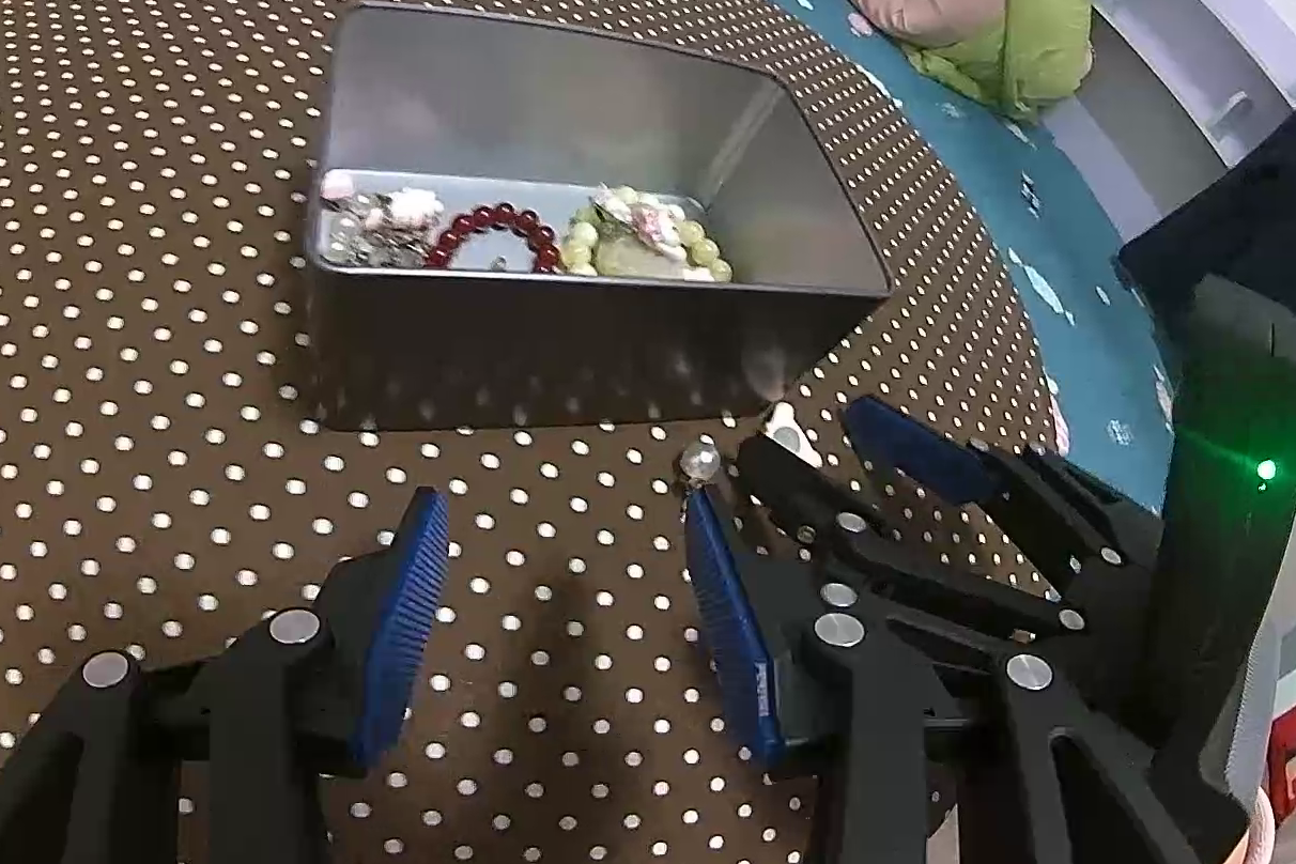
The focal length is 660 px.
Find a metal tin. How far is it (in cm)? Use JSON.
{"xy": [591, 350], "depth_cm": 15.3}
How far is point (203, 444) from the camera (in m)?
0.152
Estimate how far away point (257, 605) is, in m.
0.137
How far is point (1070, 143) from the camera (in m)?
1.362
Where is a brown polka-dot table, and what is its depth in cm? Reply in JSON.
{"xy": [89, 371], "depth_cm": 15.0}
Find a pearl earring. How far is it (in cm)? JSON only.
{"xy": [700, 464], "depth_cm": 18.8}
